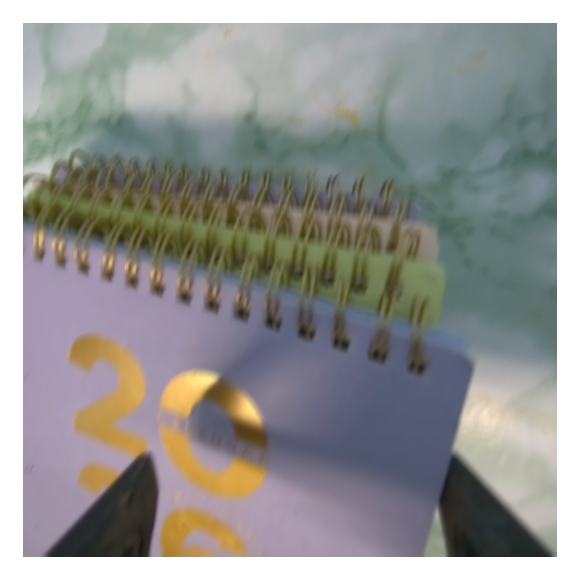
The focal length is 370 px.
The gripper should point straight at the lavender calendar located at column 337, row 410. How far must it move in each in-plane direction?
1.2 centimetres right; 2.0 centimetres up
